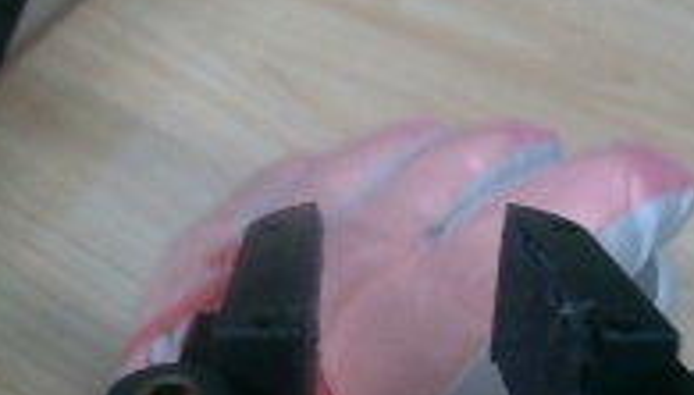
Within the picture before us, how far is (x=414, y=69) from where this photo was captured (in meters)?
0.295

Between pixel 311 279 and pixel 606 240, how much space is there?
0.267 feet

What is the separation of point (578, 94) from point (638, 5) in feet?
0.184

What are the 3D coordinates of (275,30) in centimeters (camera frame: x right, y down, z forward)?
(-2.8, -6.6, 31.0)

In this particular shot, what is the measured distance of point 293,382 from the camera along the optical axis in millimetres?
74

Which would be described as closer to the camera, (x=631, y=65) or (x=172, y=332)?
(x=172, y=332)

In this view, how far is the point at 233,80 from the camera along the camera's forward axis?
11.62 inches

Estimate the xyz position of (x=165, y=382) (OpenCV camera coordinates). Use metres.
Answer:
(-0.017, 0.017, 0.071)

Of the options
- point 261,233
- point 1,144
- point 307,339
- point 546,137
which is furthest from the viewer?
point 1,144

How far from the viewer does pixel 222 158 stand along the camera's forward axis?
274 millimetres

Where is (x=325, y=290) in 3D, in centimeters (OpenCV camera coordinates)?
(-0.4, 1.8, 14.7)

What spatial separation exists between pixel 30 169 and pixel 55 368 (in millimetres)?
80

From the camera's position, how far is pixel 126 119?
0.285 meters

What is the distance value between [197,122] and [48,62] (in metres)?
0.071

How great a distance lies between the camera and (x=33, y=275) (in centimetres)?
24.8

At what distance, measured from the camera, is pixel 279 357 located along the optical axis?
0.074 m

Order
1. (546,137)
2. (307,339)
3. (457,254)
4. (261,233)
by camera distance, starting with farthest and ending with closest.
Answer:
(546,137) → (457,254) → (261,233) → (307,339)

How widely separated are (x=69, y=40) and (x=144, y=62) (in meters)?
0.035

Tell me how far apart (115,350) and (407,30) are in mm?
164

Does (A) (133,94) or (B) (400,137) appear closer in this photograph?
(B) (400,137)

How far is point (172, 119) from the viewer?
285 millimetres

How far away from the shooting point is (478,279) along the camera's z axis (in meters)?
0.140

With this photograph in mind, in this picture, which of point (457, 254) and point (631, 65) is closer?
point (457, 254)
